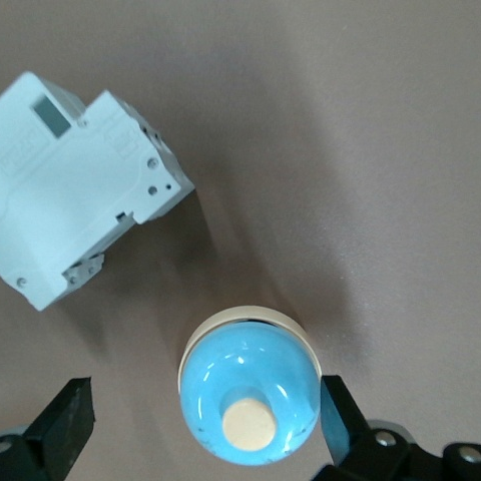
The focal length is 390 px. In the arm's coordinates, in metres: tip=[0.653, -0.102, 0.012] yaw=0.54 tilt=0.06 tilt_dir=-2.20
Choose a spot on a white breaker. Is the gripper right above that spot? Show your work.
White breaker: at (67, 172)
Spot straight below the gripper: (206, 383)
Offset right in the image: about -0.045 m
Offset up in the image: about 0.088 m
Image right, in the arm's axes = (cos(yaw), sin(yaw)) = (cos(0.54), sin(0.54)) = (0.858, 0.514)
Image up, in the arm's axes = (-sin(yaw), cos(yaw)) = (-0.514, 0.858)
Move = offset right * image right + offset up * image up = -0.045 * (0.858, 0.514) + 0.088 * (-0.514, 0.858) = (-0.084, 0.052) m
Goal = tip + move = (0.653, -0.102) + (-0.084, 0.052) = (0.569, -0.050) m
Length of the move = sqrt((-0.084)^2 + 0.052^2) = 0.099 m
Lined up (within 0.02 m)? 0.099 >= 0.02, so no
